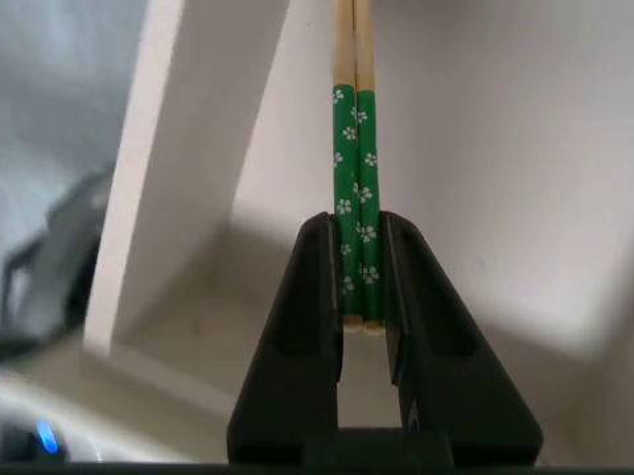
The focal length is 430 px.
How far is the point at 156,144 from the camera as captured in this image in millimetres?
224

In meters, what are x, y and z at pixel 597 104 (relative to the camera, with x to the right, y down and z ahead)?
(0.201, -0.095, 0.304)

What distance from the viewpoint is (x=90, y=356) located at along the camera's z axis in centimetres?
26.0

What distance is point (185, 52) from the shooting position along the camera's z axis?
216 millimetres

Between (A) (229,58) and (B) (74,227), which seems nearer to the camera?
(A) (229,58)

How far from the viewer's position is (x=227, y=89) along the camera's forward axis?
10.99 inches

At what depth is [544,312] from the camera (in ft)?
1.10

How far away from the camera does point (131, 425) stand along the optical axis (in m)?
0.24

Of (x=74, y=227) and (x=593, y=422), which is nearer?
(x=593, y=422)

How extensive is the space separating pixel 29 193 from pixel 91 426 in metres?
0.84

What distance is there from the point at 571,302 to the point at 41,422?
1.183 feet

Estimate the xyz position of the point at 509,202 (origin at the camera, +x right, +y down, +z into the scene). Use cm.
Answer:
(14.6, -2.7, 32.5)

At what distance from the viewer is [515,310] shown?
1.111ft

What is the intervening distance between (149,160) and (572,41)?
0.30 metres

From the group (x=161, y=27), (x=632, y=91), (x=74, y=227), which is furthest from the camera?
(x=74, y=227)

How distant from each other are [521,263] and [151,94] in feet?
0.93

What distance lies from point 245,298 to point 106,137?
0.61 m

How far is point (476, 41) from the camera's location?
0.31 metres

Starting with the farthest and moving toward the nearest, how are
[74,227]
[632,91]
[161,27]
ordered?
[74,227] > [632,91] > [161,27]

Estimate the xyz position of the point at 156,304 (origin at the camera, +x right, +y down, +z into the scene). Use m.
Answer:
(-0.111, 0.046, 0.300)

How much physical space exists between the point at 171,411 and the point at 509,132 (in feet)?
0.97

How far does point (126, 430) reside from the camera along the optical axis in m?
0.24
